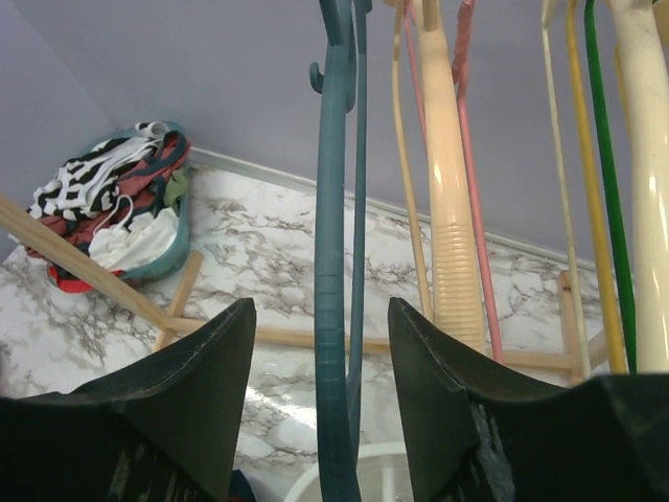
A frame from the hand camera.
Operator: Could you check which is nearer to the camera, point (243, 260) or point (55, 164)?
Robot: Point (243, 260).
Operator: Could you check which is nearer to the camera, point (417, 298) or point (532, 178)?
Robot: Point (532, 178).
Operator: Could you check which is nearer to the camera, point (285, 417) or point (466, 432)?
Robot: Point (466, 432).
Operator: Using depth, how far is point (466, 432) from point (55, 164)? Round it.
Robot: 108cm.
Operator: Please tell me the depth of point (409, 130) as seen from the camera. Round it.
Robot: 56cm.
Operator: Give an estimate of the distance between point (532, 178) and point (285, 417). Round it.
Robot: 46cm.
